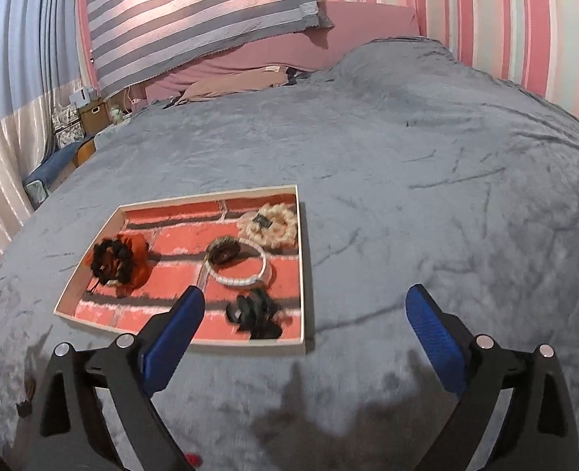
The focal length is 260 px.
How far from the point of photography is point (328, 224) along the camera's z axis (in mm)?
354

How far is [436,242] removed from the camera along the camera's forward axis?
286mm

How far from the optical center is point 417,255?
282mm

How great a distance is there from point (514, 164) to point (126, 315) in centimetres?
59.4

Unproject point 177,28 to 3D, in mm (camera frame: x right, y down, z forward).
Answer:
(-774, -1341, 1155)

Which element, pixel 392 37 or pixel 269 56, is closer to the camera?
pixel 392 37

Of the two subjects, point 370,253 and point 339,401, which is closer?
point 339,401

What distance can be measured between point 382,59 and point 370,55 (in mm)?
102

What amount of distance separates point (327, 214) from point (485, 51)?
4.203 ft

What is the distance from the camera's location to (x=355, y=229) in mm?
337

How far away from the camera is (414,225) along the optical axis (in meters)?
0.320

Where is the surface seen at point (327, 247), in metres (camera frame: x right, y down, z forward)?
(0.048, 0.016, 0.322)

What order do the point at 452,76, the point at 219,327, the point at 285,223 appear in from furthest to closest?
the point at 452,76 > the point at 285,223 > the point at 219,327

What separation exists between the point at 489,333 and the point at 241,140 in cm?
65.2

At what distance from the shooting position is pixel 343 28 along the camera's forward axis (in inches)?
48.41

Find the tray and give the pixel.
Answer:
[297,269]

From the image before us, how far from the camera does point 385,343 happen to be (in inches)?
8.31

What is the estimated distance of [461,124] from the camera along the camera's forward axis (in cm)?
40.3
